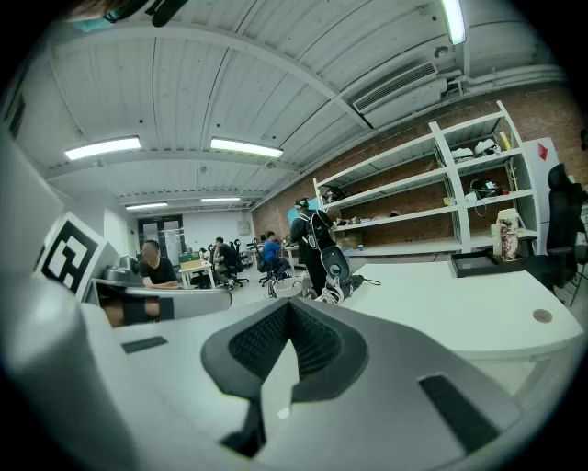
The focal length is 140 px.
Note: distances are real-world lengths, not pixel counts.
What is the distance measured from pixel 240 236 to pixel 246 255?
873 mm

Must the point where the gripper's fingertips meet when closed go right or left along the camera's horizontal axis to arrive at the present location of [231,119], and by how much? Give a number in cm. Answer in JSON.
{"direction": "left", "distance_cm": 90.1}

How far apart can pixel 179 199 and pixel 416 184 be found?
5.50 meters

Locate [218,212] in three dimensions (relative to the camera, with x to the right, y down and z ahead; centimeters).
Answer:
(-313.9, -83.3, 540.8)

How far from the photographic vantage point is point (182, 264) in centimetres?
204.3

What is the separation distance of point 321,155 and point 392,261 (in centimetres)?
280.5

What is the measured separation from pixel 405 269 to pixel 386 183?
199.0 cm

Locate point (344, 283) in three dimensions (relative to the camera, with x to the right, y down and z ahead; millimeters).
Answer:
(198, 197, 488)

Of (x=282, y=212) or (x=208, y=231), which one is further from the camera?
(x=208, y=231)

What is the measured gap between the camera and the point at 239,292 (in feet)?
9.03

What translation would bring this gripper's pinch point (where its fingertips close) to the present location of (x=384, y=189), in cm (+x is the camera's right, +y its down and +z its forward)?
(119.0, -60.4, 145.0)

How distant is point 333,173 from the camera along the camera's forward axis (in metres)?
2.78

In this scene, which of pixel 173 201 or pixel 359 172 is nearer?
pixel 359 172

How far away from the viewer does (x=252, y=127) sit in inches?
74.47

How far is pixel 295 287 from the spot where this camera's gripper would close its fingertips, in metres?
1.65

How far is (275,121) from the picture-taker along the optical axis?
187.5 centimetres

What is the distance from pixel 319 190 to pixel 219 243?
2.48 metres

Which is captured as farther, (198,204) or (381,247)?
(198,204)

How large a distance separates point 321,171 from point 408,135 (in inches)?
74.31

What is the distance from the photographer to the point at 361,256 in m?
2.46

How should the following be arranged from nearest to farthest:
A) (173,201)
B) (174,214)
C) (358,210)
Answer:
(358,210)
(173,201)
(174,214)

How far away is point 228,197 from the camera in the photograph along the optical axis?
4116 mm

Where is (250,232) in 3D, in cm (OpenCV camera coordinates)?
(-178.9, 2.0, 571.0)

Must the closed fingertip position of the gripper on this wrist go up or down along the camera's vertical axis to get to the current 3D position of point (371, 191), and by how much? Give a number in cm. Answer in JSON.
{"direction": "up", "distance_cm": 59.7}

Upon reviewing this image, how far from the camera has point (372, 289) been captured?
0.49 metres

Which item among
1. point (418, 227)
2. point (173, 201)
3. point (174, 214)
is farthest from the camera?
point (174, 214)

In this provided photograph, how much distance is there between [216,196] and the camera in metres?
3.99
